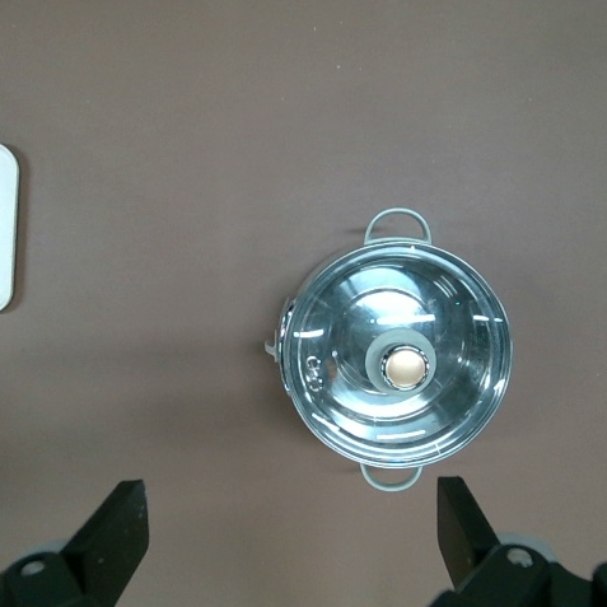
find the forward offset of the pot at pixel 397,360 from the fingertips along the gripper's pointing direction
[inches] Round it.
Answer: 12 inches
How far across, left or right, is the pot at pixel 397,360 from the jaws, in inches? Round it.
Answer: 3 inches right
